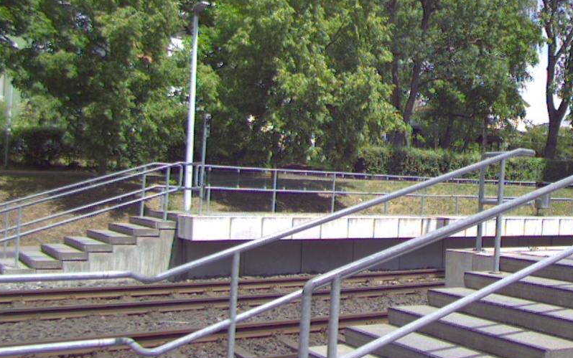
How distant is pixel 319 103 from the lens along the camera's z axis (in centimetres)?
2214

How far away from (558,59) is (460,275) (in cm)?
4460

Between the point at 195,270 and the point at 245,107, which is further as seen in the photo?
the point at 245,107

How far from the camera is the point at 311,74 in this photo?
20483 millimetres

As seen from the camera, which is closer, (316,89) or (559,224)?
(559,224)

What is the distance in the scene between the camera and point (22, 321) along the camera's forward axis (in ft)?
27.0

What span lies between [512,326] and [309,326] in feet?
13.6

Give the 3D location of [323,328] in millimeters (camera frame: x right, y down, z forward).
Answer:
(459, 1724, 8398)

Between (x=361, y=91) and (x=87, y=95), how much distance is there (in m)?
7.87

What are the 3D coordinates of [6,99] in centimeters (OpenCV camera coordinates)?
(-1139, -314, 3138)

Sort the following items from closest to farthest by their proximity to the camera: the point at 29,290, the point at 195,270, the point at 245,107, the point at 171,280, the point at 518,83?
1. the point at 29,290
2. the point at 171,280
3. the point at 195,270
4. the point at 245,107
5. the point at 518,83

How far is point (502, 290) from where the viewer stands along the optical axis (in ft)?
17.3

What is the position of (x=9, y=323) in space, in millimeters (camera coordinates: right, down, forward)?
(-2957, 1521, 8132)

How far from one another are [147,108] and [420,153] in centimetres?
1640

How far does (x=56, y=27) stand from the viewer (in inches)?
818

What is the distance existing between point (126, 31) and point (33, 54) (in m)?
2.76

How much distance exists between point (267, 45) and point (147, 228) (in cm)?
1097

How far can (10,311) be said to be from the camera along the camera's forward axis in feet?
29.7

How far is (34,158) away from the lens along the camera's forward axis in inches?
1020

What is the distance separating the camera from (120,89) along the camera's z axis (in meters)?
19.6

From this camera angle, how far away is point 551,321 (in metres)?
4.42

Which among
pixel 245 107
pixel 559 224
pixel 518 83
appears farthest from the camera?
pixel 518 83

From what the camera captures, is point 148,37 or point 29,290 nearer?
point 29,290
